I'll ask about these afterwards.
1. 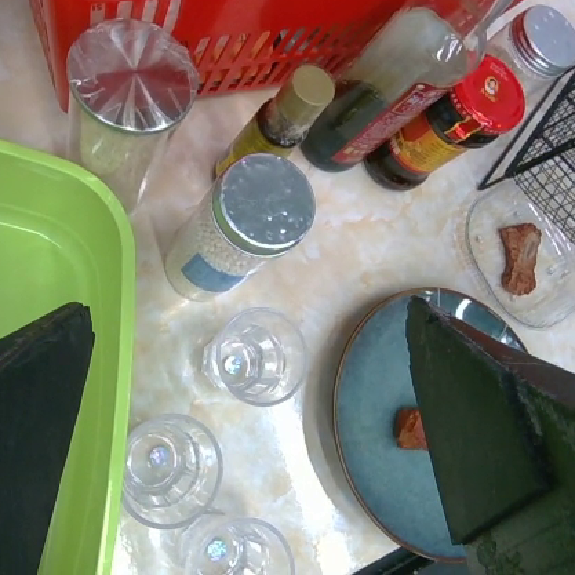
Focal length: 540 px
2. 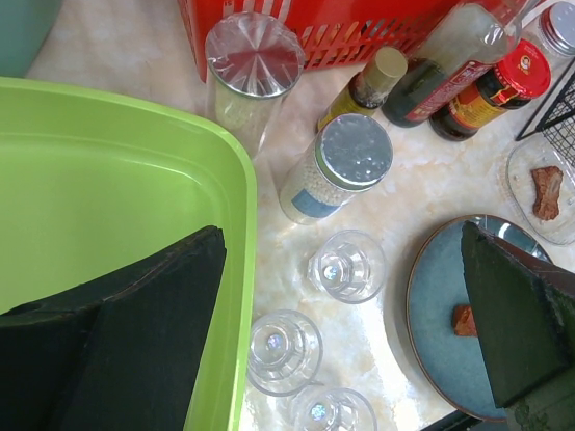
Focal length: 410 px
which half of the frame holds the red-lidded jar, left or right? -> right
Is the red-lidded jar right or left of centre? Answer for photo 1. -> right
